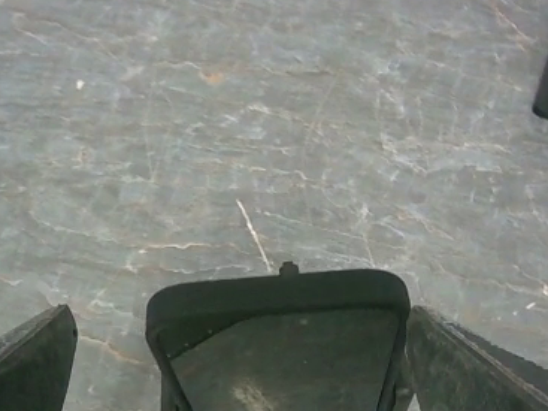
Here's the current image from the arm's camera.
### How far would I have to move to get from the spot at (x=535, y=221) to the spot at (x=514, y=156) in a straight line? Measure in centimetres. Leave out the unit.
6.1

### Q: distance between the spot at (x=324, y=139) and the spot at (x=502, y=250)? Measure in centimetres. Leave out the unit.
16.7

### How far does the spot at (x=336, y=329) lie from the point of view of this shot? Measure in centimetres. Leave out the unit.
16.6

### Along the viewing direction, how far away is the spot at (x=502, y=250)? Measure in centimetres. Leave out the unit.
44.5

